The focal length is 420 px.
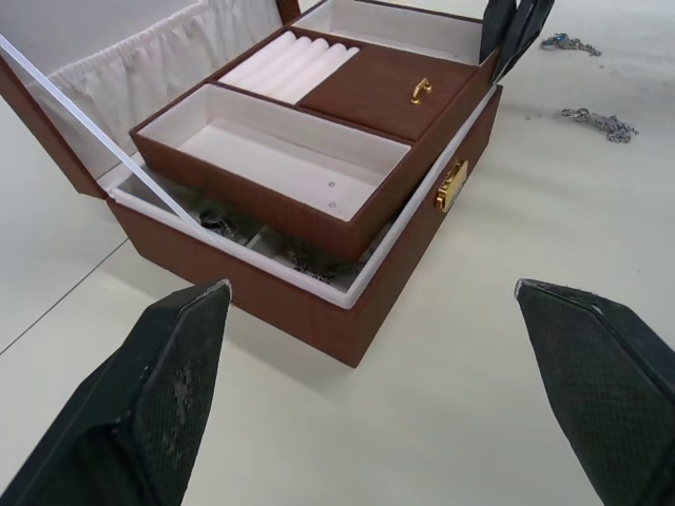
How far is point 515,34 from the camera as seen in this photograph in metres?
0.257

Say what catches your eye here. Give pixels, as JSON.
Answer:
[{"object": "chains", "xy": [216, 220]}]

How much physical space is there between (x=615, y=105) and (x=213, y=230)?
35.5 cm

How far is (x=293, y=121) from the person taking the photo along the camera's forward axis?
25.6 cm

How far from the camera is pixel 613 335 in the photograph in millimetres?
67

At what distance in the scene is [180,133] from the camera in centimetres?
27.4

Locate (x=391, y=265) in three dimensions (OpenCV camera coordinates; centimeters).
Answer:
(2.9, 0.6, 21.8)

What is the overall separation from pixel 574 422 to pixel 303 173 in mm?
194

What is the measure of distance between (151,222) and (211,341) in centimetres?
16.7

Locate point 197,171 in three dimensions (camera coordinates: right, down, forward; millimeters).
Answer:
(-78, -46, 234)

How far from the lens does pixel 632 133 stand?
334mm

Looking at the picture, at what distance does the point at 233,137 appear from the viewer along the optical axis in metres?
0.274

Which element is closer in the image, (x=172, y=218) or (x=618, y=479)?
(x=618, y=479)

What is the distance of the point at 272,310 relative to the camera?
0.224 metres

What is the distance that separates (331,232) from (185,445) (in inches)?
5.47

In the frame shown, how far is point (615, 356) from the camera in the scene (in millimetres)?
66

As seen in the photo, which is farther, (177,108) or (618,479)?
(177,108)
